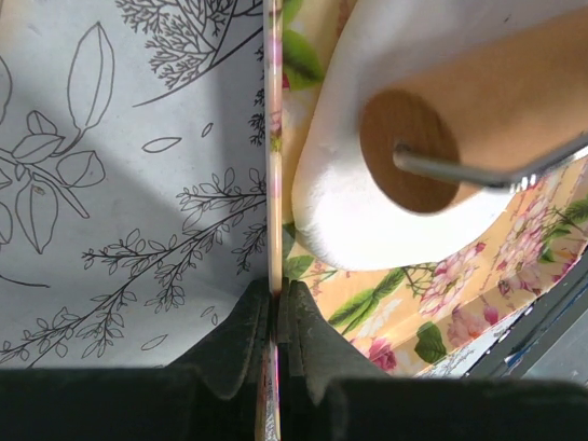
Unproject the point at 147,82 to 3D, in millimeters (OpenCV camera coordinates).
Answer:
(-30, -28, 96)

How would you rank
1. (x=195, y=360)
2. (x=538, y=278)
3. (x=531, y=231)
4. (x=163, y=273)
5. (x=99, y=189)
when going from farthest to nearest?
(x=538, y=278), (x=531, y=231), (x=163, y=273), (x=99, y=189), (x=195, y=360)

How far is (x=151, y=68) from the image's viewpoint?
0.311 ft

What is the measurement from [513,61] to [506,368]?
341 millimetres

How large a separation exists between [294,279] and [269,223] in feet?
0.114

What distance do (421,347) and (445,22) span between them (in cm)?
16.4

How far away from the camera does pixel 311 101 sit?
115 mm

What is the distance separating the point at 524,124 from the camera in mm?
98

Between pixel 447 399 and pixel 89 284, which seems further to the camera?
pixel 89 284

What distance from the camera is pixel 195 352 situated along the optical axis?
0.281 ft

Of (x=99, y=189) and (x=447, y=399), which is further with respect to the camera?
(x=99, y=189)

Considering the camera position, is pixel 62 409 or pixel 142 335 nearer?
pixel 62 409

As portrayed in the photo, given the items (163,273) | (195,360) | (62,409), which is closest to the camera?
(62,409)

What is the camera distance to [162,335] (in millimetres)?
136

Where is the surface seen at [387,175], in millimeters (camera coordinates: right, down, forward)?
(22, -11, 111)

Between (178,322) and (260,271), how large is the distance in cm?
2.9

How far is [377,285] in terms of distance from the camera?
0.604 ft

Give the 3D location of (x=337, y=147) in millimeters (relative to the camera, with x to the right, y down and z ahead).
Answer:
(11, -19, 119)

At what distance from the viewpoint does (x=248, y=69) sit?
108 millimetres

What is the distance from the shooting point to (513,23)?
12.7cm

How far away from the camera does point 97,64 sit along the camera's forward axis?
8.8cm
